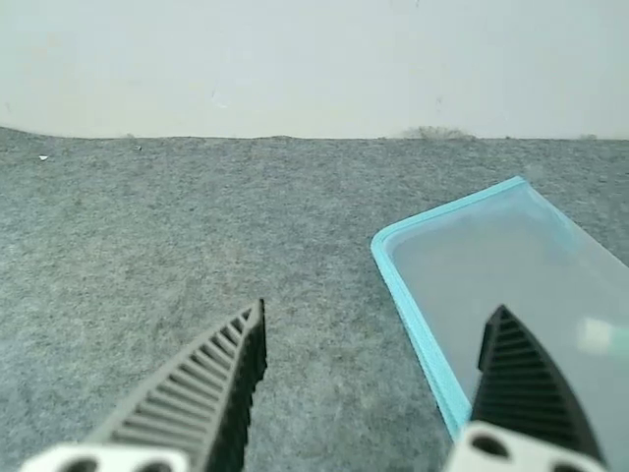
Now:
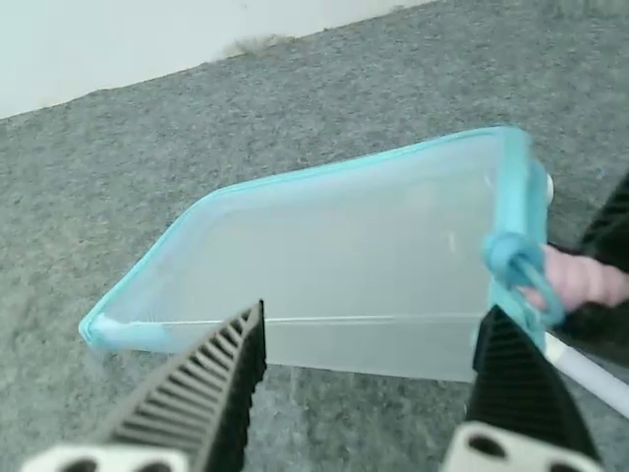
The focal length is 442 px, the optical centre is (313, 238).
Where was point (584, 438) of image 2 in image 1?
on the gripper
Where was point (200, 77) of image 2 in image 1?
[377, 149]
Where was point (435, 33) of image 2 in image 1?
[627, 172]
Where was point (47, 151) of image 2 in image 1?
[227, 175]
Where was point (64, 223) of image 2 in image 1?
[226, 241]
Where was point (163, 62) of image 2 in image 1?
[347, 127]
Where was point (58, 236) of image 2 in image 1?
[218, 251]
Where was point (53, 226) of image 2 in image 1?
[215, 241]
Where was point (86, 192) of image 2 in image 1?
[252, 220]
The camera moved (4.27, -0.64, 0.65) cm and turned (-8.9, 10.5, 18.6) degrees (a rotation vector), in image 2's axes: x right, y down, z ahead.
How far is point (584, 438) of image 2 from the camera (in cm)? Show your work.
Match in image 1: it moves with the camera, so can't triangulate
Estimated depth ≈ 7.7 cm
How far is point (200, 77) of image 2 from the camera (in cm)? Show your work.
Match in image 1: (377, 149)
Lens distortion: small
Without the rotation = (377, 149) rotated by (8.9, -10.5, -18.6) degrees = (253, 73)
Parallax in x = 253 - 200 = 53 px
Pixels from centre = 253 - 313 = -60 px
Depth = (focal length · move right - pixels from centre · move ahead) / parallax = (442 · 4.27 - (-60) · 0.65) / 53 = (1887.34 - (-39)) / 53 = 1926.34 / 53 = 36.3 cm
